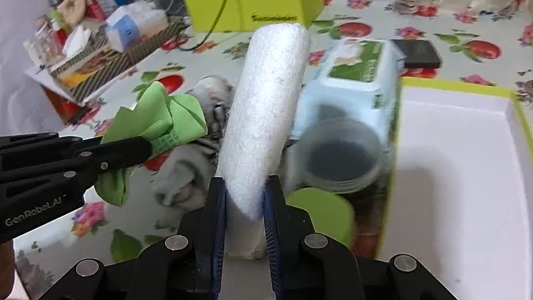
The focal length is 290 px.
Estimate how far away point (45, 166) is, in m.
0.133
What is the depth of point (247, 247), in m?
0.119
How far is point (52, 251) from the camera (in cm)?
25.7
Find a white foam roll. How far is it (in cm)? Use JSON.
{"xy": [261, 115], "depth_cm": 11.3}
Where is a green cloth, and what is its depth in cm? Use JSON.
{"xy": [166, 120], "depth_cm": 20.3}
